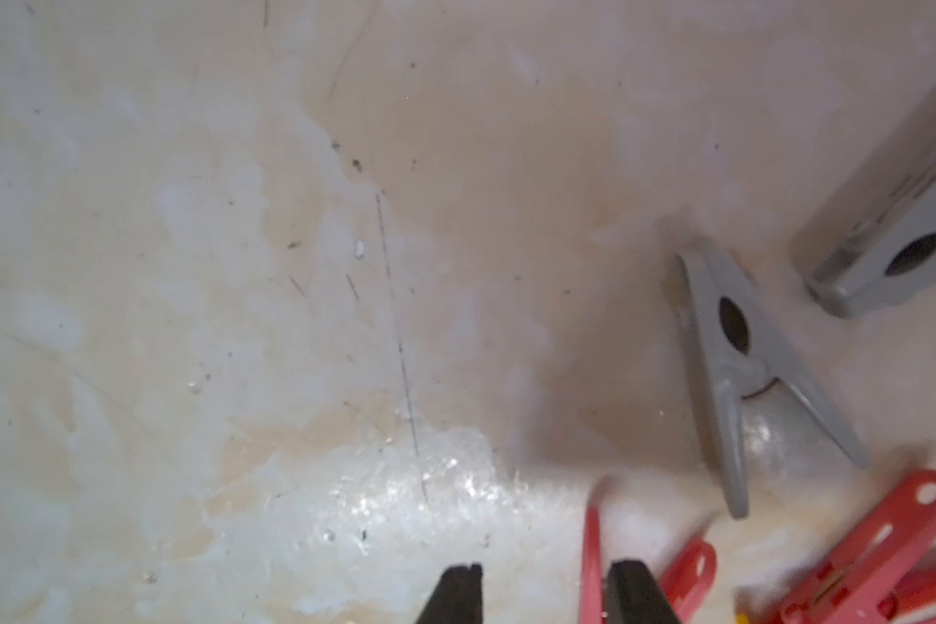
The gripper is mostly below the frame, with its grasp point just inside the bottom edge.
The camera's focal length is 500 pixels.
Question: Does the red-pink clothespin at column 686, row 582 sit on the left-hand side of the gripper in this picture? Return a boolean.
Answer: false

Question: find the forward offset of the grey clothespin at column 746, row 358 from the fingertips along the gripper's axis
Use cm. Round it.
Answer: 3

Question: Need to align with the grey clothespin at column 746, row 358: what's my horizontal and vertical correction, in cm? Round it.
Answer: right: 4 and up: 4

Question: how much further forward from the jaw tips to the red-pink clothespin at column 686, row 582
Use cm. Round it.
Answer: 2

